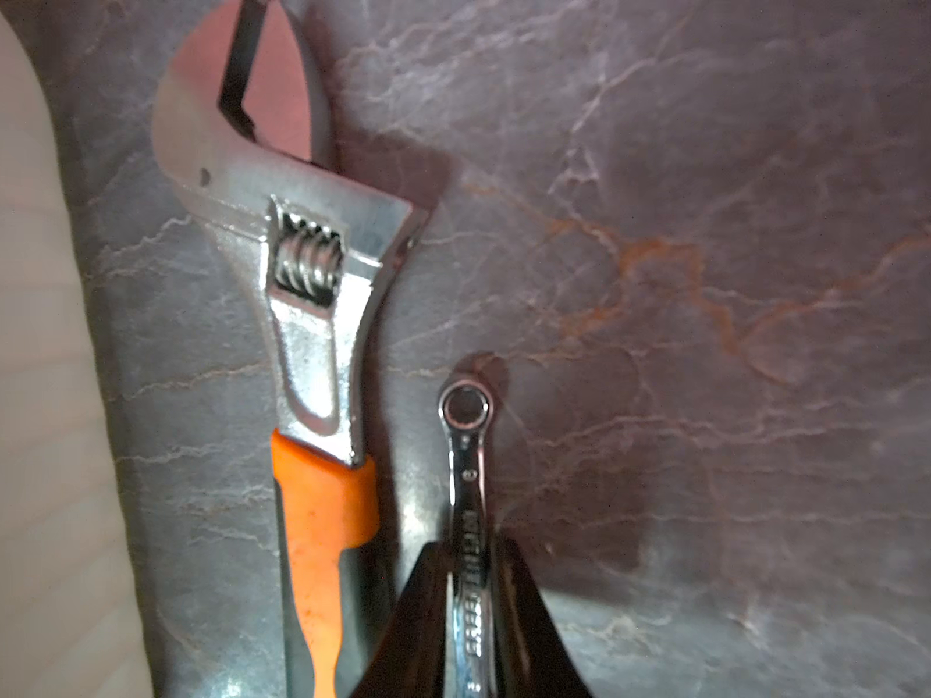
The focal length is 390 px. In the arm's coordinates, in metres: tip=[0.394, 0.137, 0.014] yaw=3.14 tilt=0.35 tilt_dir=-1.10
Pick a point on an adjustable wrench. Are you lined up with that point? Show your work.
Adjustable wrench: at (313, 238)
Going straight down, the gripper lands at: (466, 567)
Gap right in the image ≈ -0.029 m
Gap up in the image ≈ 0.072 m
Image right, in the arm's axes = (cos(yaw), sin(yaw)) = (cos(3.14), sin(3.14)) = (-1.000, 0.002)
Image up, in the arm's axes = (-sin(yaw), cos(yaw)) = (-0.002, -1.000)
Move = gap right × image right + gap up × image up = -0.029 × (-1.000, 0.002) + 0.072 × (-0.002, -1.000) = (0.029, -0.072) m
Target = tip + move = (0.394, 0.137) + (0.029, -0.072) = (0.423, 0.065) m
Length of the move = √(0.029² + (-0.072)²) = 0.078 m
Lined up (within 0.02 m)? 0.078 ≥ 0.02, so no
